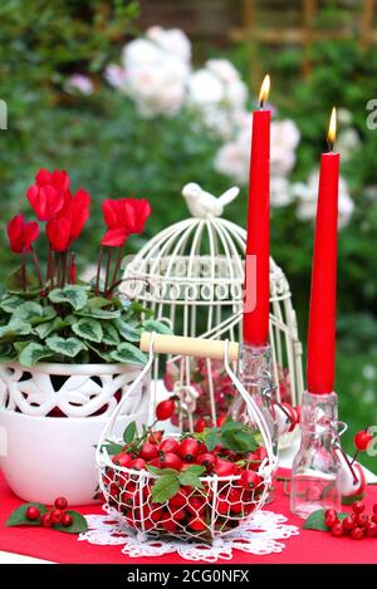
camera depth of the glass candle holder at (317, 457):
1.4 m
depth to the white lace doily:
1.3 m
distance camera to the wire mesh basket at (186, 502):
1.2 m
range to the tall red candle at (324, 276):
1.3 m
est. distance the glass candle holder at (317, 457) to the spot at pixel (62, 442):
0.2 m
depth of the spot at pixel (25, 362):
1.3 m
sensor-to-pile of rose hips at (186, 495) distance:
1.2 m
